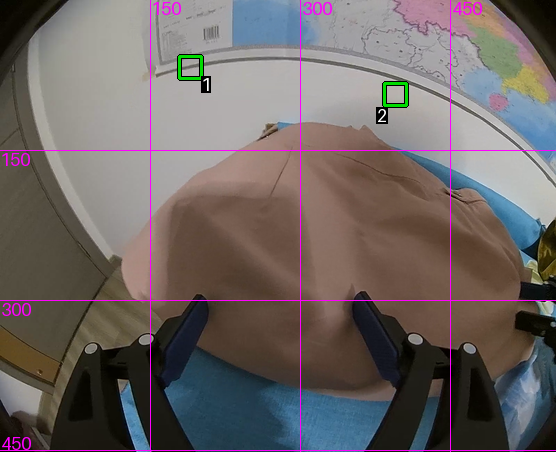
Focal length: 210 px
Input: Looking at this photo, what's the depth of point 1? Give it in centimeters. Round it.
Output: 23 centimetres
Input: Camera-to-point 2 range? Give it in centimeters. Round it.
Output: 19 centimetres
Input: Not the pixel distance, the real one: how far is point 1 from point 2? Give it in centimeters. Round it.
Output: 29 centimetres
